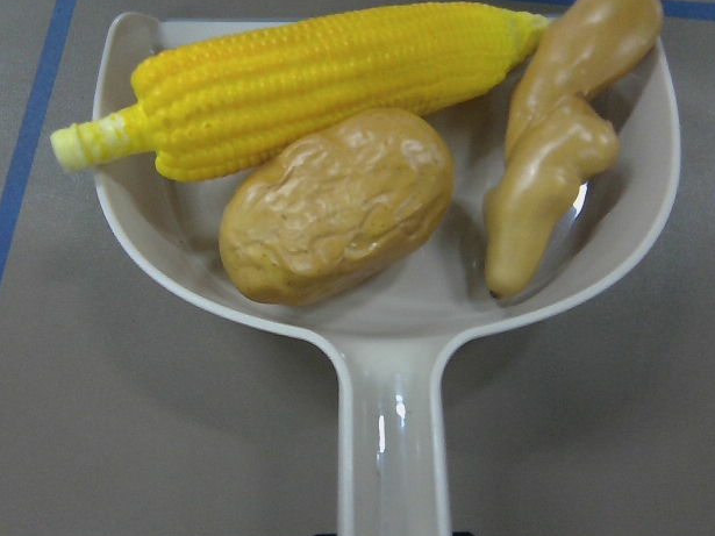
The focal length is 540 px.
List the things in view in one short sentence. A white dustpan-like scoop holds a toy ear of corn, a brown potato-like item and a knobbly tan root-like item, above a grey surface with blue lines.
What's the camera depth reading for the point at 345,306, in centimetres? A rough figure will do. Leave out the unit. 23
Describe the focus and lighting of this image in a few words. Slightly soft, dim, with glossy highlights
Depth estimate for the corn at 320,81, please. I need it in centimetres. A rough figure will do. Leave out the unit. 19
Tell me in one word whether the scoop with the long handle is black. White
